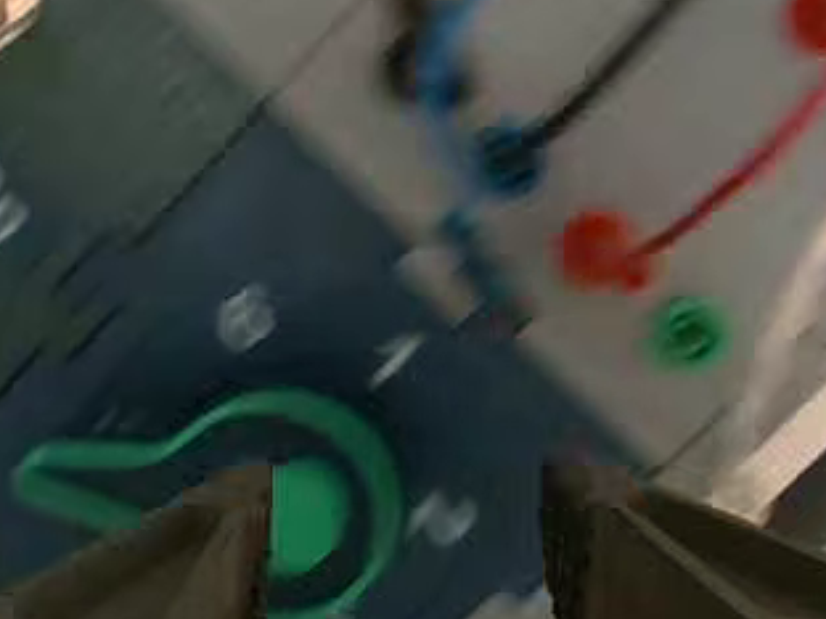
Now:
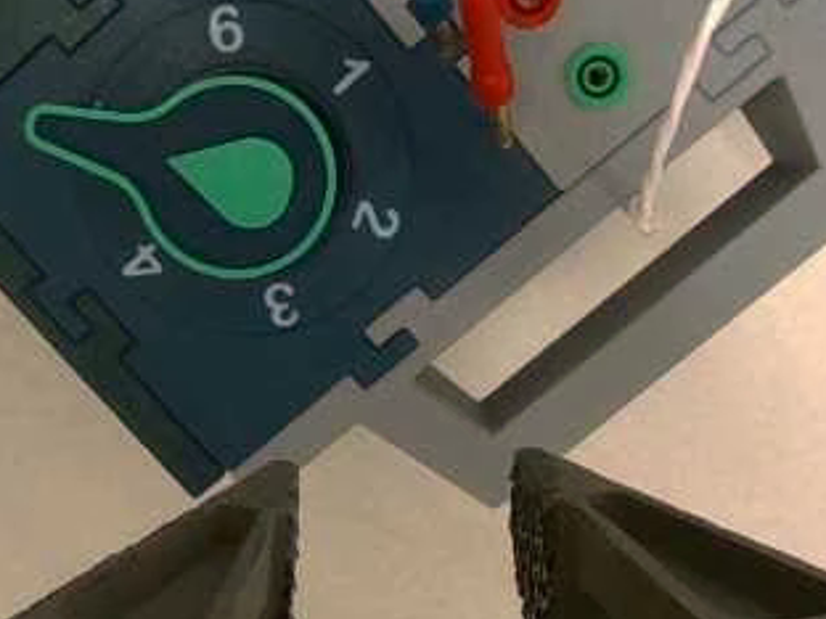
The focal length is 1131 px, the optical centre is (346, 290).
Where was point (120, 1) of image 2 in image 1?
[118, 300]
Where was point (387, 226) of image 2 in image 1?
[458, 525]
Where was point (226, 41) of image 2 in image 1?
[240, 338]
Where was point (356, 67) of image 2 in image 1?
[396, 353]
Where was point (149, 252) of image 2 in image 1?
hidden
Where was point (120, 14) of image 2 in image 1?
[120, 314]
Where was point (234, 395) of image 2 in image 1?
out of view
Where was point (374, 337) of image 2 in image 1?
out of view
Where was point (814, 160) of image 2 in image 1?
out of view
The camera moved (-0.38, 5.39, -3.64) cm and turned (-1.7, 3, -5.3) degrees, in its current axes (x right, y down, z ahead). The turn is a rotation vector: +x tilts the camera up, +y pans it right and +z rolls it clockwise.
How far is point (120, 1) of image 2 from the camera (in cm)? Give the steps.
Same point in image 1: (118, 300)
Lens distortion: small
Without the rotation = (118, 300) rotated by (1.7, -3, 5.3) degrees = (57, 242)
Parallax in y = 242 − 1 = 241 px
Pixels from centre = 242 − 290 = -48 px
Depth = (focal length × move down − pixels from centre × move ahead) ÷ parallax = (1131 × 5.39 − (-48) × (-3.64)) ÷ 241 = (6096.09 − 174.72) ÷ 241 = 5921.37 ÷ 241 = 24.6 cm
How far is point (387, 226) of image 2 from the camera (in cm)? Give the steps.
Same point in image 1: (458, 525)
Lens distortion: small
Without the rotation = (458, 525) rotated by (1.7, -3, 5.3) degrees = (378, 496)
Parallax in y = 496 − 226 = 270 px
Pixels from centre = 496 − 290 = 206 px
Depth = (focal length × move down − pixels from centre × move ahead) ÷ parallax = (1131 × 5.39 − 206 × (-3.64)) ÷ 270 = (6096.09 − (-749.84)) ÷ 270 = 6845.93 ÷ 270 = 25.4 cm
